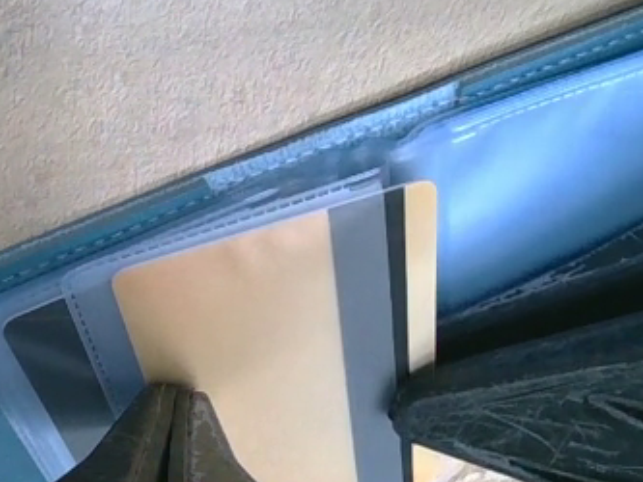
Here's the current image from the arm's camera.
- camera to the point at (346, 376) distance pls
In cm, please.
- 16.1 cm
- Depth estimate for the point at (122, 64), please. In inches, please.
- 4.4 in
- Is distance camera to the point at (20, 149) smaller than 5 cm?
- no
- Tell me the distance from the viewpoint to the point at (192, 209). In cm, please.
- 13.0 cm
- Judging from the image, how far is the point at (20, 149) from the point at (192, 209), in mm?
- 29 mm
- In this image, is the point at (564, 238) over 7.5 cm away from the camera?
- yes
